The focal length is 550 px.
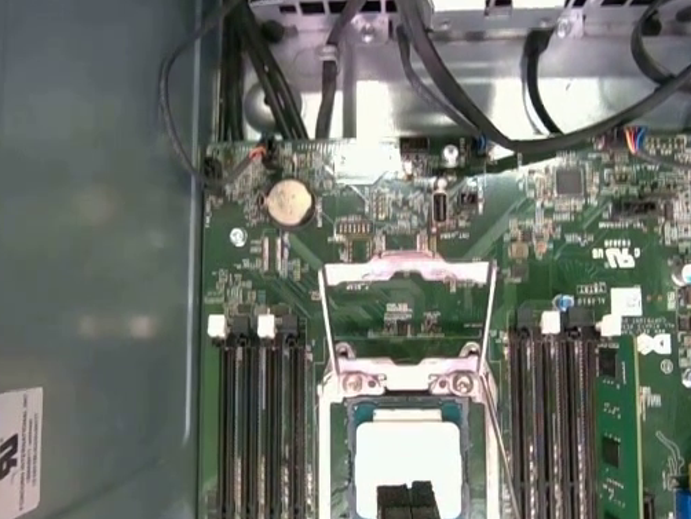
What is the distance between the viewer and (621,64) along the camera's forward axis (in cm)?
25.5

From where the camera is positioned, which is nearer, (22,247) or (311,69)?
(22,247)

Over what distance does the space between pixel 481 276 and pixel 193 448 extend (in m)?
0.144

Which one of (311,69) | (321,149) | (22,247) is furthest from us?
(311,69)

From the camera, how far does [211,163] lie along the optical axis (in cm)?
24.4

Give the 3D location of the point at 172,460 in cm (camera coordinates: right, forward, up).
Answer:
(-6.8, 21.6, -8.0)

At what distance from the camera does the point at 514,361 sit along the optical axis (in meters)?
0.225

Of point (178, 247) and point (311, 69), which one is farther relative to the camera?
point (311, 69)

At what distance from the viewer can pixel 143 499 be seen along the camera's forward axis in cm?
19.3

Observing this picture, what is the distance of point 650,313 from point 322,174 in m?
0.155

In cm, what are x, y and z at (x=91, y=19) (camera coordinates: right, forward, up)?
(-7.6, 17.0, 7.2)

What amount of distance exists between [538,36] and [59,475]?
0.255 m

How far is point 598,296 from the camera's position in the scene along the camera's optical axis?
8.98 inches

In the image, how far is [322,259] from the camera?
24.1 centimetres

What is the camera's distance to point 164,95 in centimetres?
21.4

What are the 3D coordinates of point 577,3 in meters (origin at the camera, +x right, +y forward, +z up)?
(0.106, 0.249, 0.117)

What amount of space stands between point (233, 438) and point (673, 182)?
0.220 m

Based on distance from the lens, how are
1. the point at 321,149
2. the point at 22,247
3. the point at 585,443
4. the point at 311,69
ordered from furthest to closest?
the point at 311,69 > the point at 321,149 > the point at 585,443 > the point at 22,247

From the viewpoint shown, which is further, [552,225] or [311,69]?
[311,69]

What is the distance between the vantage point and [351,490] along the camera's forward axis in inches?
8.79

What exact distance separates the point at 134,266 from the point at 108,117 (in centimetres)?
4.9

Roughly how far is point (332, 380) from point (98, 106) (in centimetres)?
13.4

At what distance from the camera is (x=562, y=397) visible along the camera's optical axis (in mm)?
220
